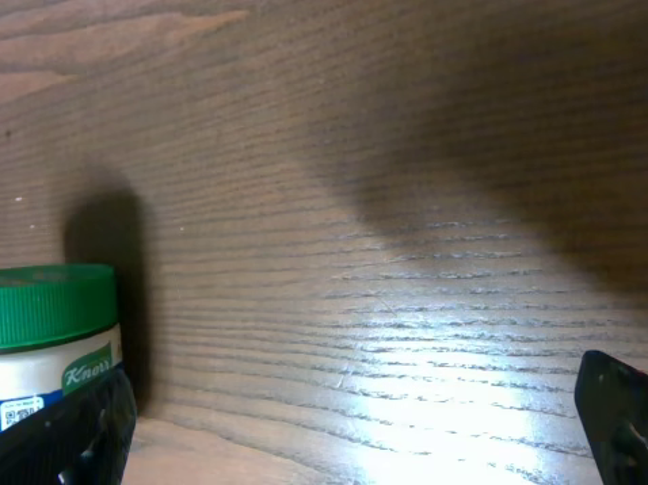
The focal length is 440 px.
TCP lateral offset to the jar @ (23, 333) - Left 0.119 metres.
the jar @ (23, 333) camera distance - 0.162 metres.
